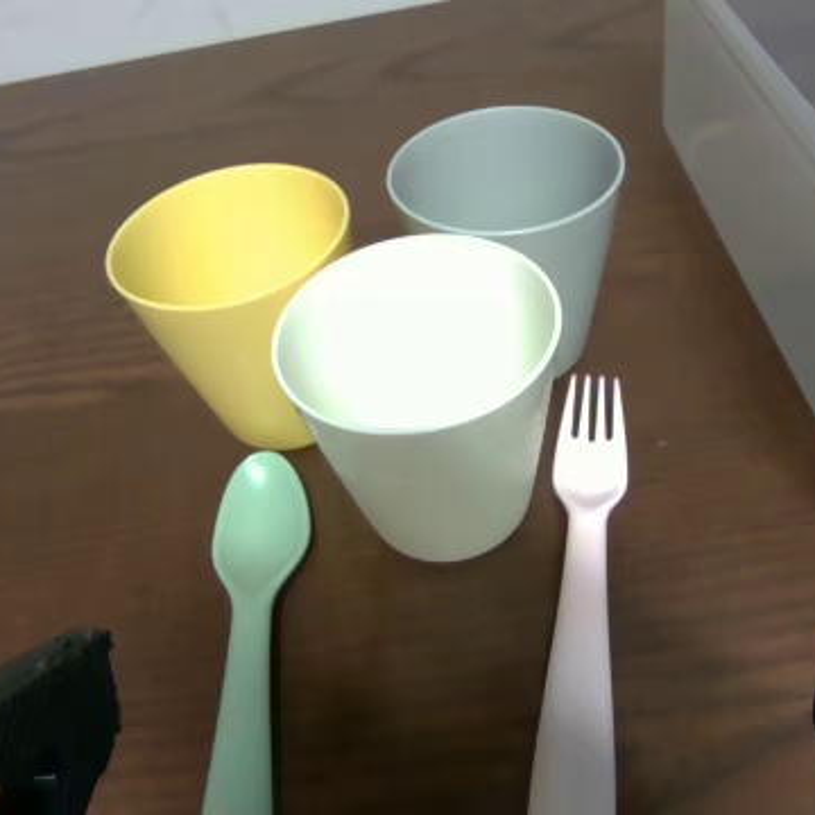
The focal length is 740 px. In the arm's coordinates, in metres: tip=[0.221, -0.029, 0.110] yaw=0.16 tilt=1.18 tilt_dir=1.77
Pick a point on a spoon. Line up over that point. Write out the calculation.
Spoon: pixel (261, 528)
Spot straight below the gripper: below the picture
Gap right in the picture ≈ -0.077 m
Gap up in the picture ≈ 0.096 m
Picture right, in the arm's axes = (cos(yaw), sin(yaw)) = (cos(0.16), sin(0.16)) = (0.987, 0.159)
Picture up, in the arm's axes = (-sin(yaw), cos(yaw)) = (-0.159, 0.987)
Move = gap right × picture right + gap up × picture up = -0.077 × (0.987, 0.159) + 0.096 × (-0.159, 0.987) = (-0.091, 0.083) m
New position = tip + move = (0.221, -0.029) + (-0.091, 0.083) = (0.130, 0.054) m
Distance to move = √((-0.091)² + 0.083²) = 0.123 m
Lined up before moving (within 0.02 m)? 0.123 ≥ 0.02, so no
